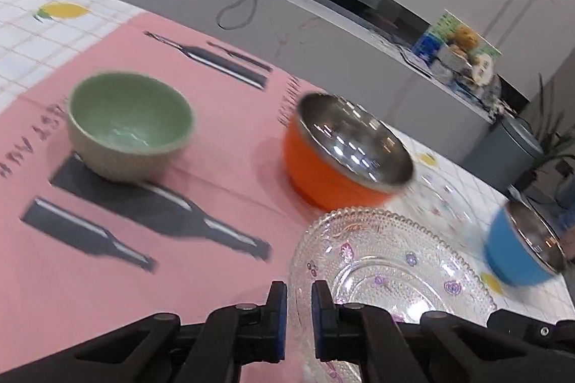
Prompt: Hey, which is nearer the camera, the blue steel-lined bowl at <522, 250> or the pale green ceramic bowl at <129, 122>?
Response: The closer one is the pale green ceramic bowl.

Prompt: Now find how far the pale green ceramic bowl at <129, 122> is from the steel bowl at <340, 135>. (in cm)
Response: I'd say 20.3 cm.

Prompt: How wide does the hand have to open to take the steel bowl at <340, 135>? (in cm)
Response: Roughly 10.6 cm.

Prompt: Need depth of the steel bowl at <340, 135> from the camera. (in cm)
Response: Estimated at 37.7 cm.

